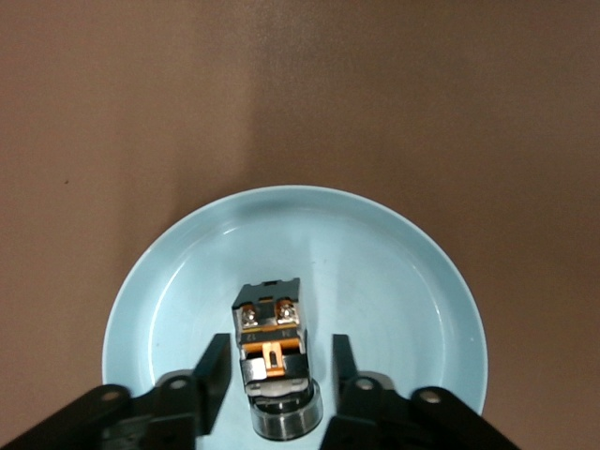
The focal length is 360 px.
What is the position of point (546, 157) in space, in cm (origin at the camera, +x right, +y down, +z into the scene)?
(12.3, -3.6, 18.2)

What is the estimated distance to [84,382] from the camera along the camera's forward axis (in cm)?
19.6

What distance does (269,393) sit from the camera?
0.495 ft

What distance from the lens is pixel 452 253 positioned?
0.19 metres

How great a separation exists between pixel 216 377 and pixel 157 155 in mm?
111

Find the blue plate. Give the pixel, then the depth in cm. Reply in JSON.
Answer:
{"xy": [394, 272], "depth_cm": 17.9}

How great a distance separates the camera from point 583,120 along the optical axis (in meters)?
0.18

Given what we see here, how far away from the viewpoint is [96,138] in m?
0.18

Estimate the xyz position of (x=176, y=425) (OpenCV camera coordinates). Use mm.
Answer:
(-31, 48, 89)

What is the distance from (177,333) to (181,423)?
0.10 metres

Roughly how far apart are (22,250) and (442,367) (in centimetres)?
22.5

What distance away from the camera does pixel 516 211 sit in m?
0.18

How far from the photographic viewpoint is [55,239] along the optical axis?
186mm

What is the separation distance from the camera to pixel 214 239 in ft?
0.57

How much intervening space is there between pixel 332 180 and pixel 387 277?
5.5 centimetres

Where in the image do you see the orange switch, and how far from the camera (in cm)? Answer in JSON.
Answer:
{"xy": [273, 346], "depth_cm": 15.2}
